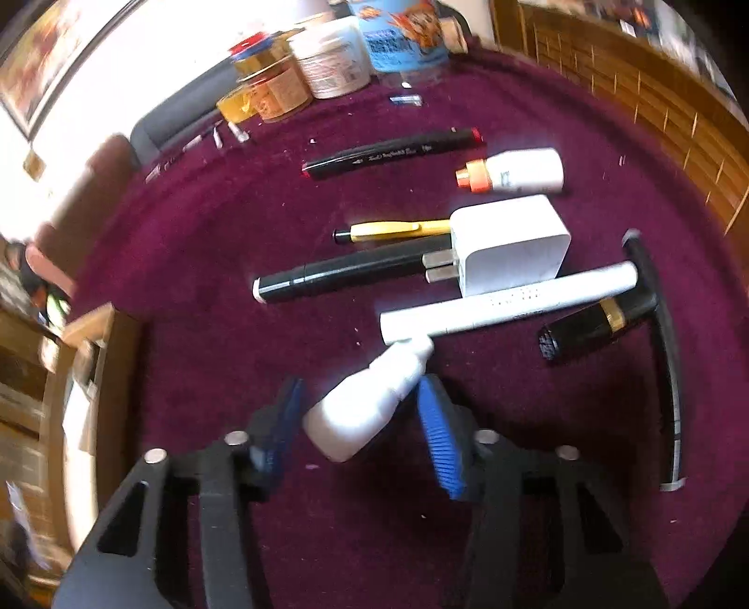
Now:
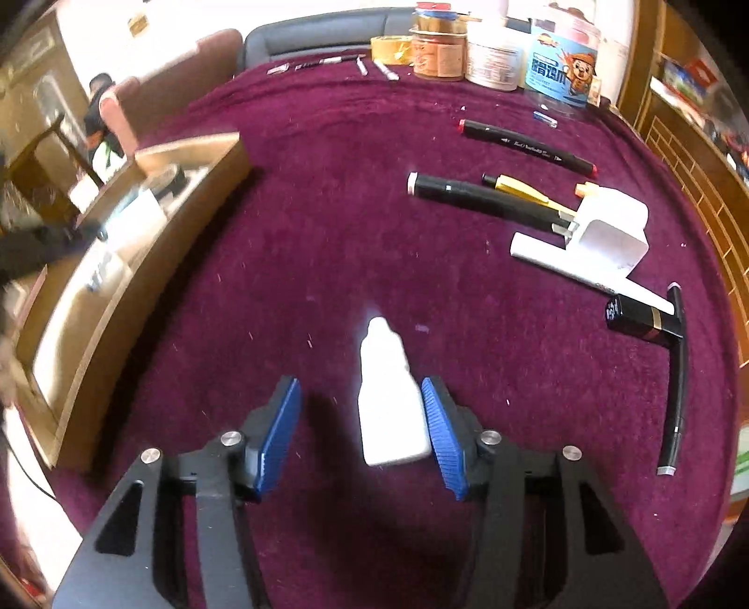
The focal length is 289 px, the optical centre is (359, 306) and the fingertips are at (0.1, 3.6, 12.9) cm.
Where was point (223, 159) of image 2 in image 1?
[110, 336]
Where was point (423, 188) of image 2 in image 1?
[270, 293]
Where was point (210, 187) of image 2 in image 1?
[113, 362]
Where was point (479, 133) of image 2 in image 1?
[327, 169]
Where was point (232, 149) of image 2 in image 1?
[114, 320]
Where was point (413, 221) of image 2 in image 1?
[277, 337]
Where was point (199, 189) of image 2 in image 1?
[106, 369]
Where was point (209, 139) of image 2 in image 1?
[97, 312]
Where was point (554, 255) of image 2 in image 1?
[443, 313]
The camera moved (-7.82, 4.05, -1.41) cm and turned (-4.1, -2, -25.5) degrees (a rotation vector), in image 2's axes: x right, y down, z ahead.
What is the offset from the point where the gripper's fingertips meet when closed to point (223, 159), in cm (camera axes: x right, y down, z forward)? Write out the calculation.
Match in image 1: (110, 336)
Lens distortion: too large to triangulate
Estimated depth ~ 18.9 cm
Right of the camera ~ -10.9 cm
Down from the camera ~ -11.7 cm
Offset = (right, down, depth) - fingertips = (-10.9, -11.7, 18.9) - (0.1, 3.6, 12.9) = (-11.0, -15.3, 6.0) cm
Between the fingers? no
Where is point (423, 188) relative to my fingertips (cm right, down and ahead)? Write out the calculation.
Match in image 1: (270, 293)
Lens distortion: small
Without the rotation = (270, 293) rotated by (4.1, 2, 25.5) degrees = (299, 238)
Parallax in x = 299 - 423 = -124 px
Pixels from centre = 299 - 359 = -60 px
Depth = (focal length * move right - pixels from centre * move ahead) / parallax = (289 * (-7.82) - (-60) * (-1.41)) / (-124) = (-2259.98 - 84.6) / (-124) = -2344.58 / (-124) = 18.9 cm
Right of the camera ~ 4.5 cm
Down from the camera ~ -8.4 cm
Offset = (right, down, depth) - fingertips = (4.5, -8.4, 18.9) - (0.1, 3.6, 12.9) = (4.4, -12.0, 6.0) cm
Between the fingers? no
